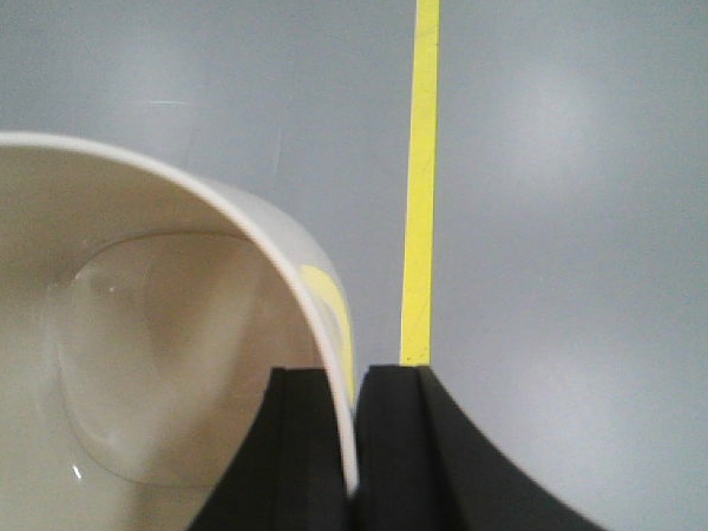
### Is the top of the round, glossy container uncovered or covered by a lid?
Uncovered, with no lid

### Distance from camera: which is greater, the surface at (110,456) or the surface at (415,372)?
the surface at (110,456)

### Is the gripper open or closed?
Closed, or very nearly so

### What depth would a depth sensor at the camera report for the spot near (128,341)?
approximately 192mm

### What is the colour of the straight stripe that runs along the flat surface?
The stripe is yellow.

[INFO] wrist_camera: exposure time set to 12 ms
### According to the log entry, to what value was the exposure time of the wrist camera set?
12 ms

